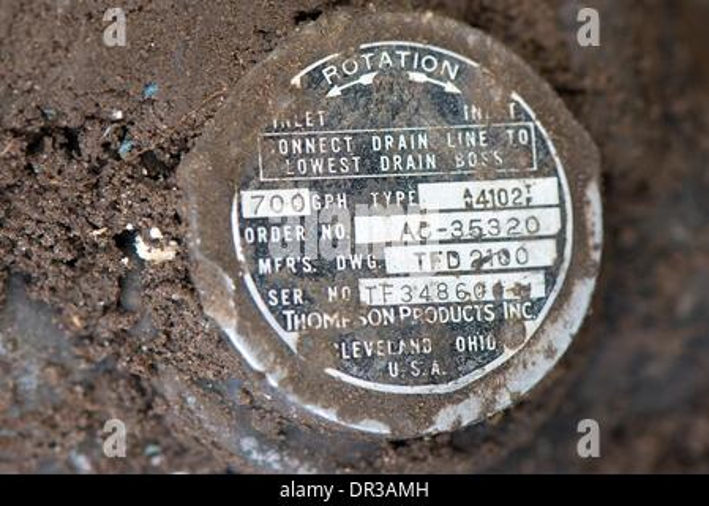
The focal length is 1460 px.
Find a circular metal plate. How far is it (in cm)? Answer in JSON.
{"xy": [395, 223], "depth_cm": 20.3}
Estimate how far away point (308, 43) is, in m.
0.203
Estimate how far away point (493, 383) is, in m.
0.205
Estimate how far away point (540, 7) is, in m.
0.225
